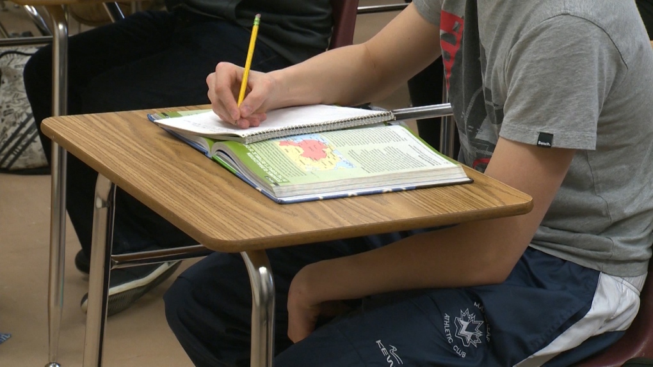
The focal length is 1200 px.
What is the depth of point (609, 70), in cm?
119.8
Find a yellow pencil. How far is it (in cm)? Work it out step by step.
Pixel: (249, 58)
Endpoints: (239, 106), (258, 14)
Apparent size = √((258 − 239)² + (106 − 14)²) = 94 px
Physical size ≈ 10.7 cm
Depth = focal length × physical size ÷ apparent size = 1200 × 10.7 ÷ 94 = 136.6 cm
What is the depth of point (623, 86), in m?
1.228
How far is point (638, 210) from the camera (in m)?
1.305
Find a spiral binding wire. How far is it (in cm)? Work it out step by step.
Pixel: (320, 126)
Endpoints: (242, 138), (393, 114)
Apparent size = √((393 − 242)² + (138 − 114)²) = 153 px
Physical size ≈ 16.8 cm
Depth = focal length × physical size ÷ apparent size = 1200 × 16.8 ÷ 153 = 131.8 cm
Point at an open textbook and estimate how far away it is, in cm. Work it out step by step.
Pixel: (331, 162)
Endpoints: (164, 128), (462, 169)
Apparent size = √((462 − 164)² + (169 − 128)²) = 301 px
Physical size ≈ 30.5 cm
Depth = focal length × physical size ÷ apparent size = 1200 × 30.5 ÷ 301 = 121.6 cm
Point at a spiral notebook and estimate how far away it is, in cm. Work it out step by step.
Pixel: (271, 124)
Endpoints: (153, 122), (392, 118)
Apparent size = √((392 − 153)² + (122 − 118)²) = 239 px
Physical size ≈ 26.8 cm
Depth = focal length × physical size ÷ apparent size = 1200 × 26.8 ÷ 239 = 134.6 cm
